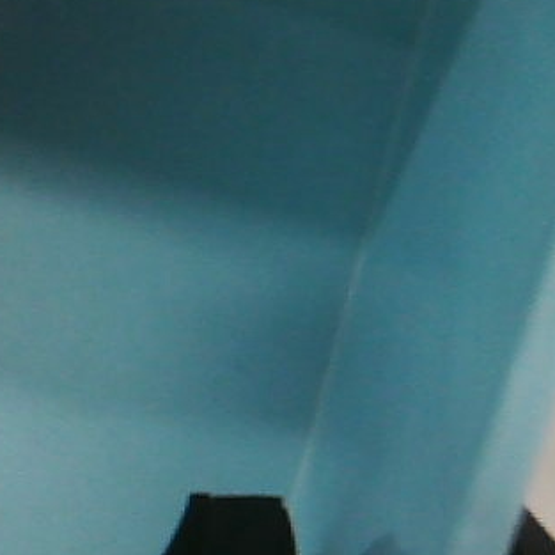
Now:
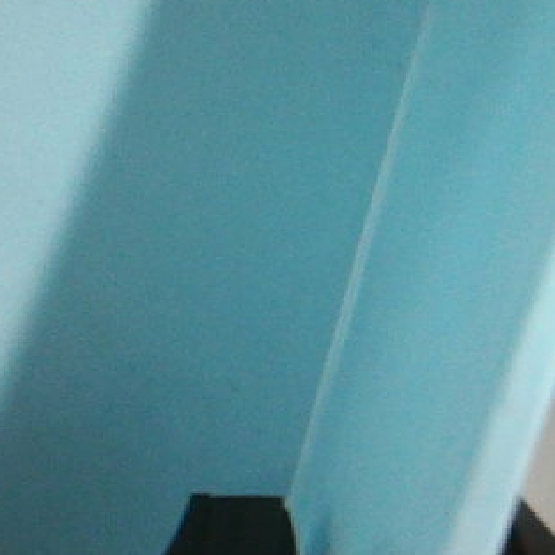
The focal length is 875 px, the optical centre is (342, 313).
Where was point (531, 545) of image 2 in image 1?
[526, 547]
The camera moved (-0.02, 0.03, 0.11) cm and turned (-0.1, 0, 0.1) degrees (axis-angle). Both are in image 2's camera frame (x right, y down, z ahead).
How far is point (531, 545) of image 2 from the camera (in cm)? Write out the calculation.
Match in image 1: (526, 547)
Lens distortion: small
Corrected for the turn = (526, 547) rotated by (0.1, 0, -0.1) degrees = (526, 545)
Parallax in x = 526 − 531 = -5 px, too small to triangulate
Depth by eye ≈ 8.9 cm
